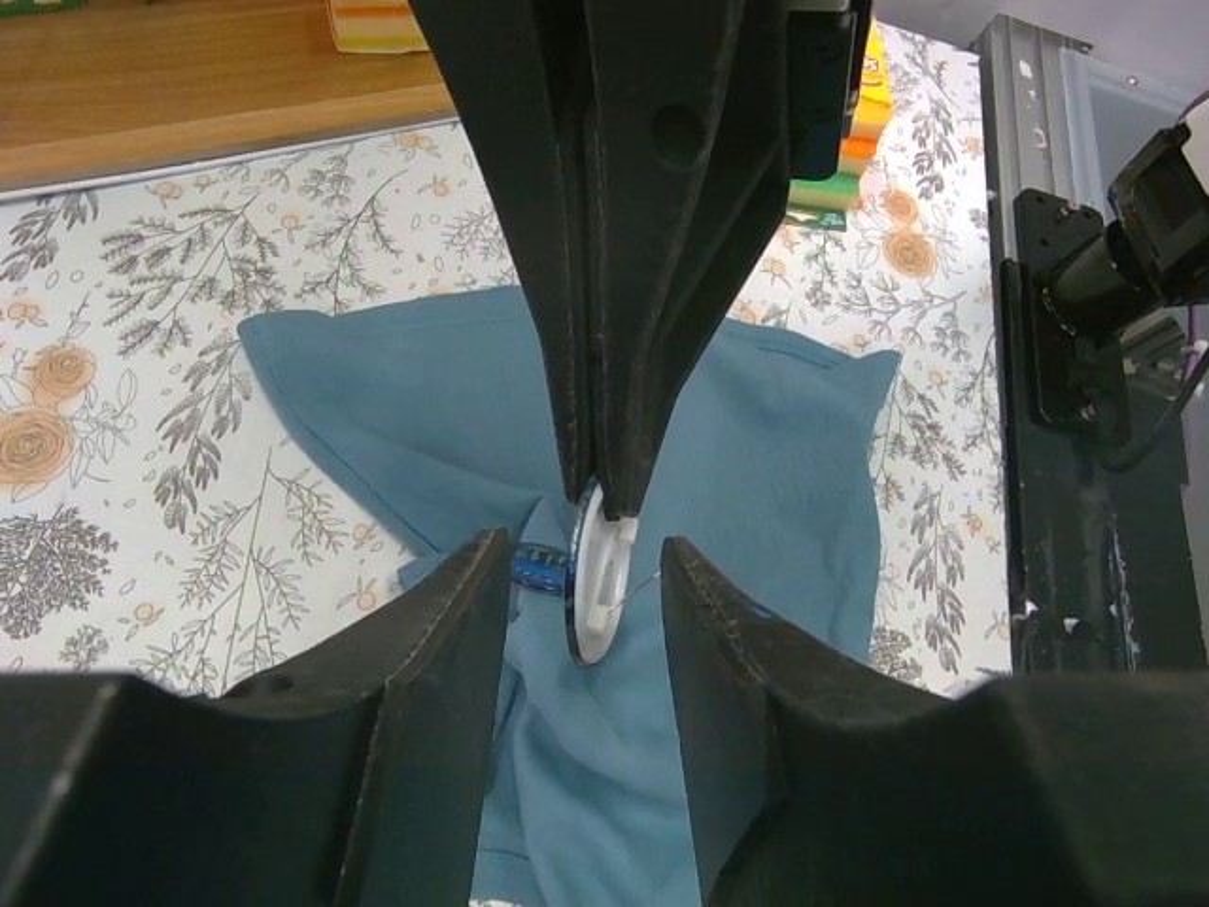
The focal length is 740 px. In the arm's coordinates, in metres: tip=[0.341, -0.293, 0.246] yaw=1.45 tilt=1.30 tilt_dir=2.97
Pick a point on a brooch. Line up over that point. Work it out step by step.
Brooch: pixel (605, 567)
Spot straight below the gripper: (582, 549)
Error right in the image ≈ 0.005 m
Error up in the image ≈ -0.001 m
Image right, in the arm's axes = (cos(yaw), sin(yaw)) = (cos(1.45), sin(1.45)) = (0.121, 0.993)
Image up, in the arm's axes = (-sin(yaw), cos(yaw)) = (-0.993, 0.121)
Move = error right × image right + error up × image up = 0.005 × (0.121, 0.993) + (-0.001) × (-0.993, 0.121) = (0.002, 0.005) m
Target = tip + move = (0.341, -0.293) + (0.002, 0.005) = (0.343, -0.288) m
Distance to move = √(0.002² + 0.005²) = 0.005 m
Already lined up (within 0.02 m)? 0.005 < 0.02, so yes
